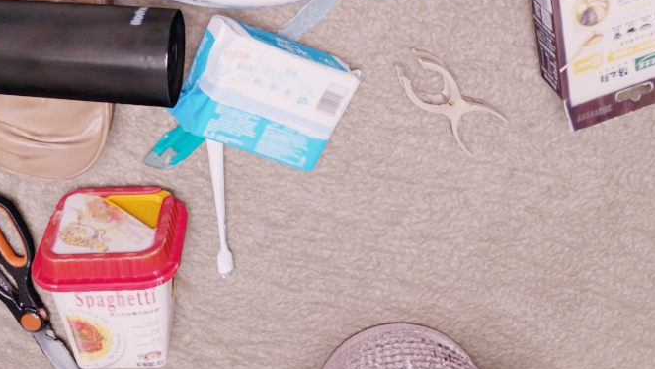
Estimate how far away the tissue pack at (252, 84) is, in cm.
70.9
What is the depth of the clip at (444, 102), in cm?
73.5
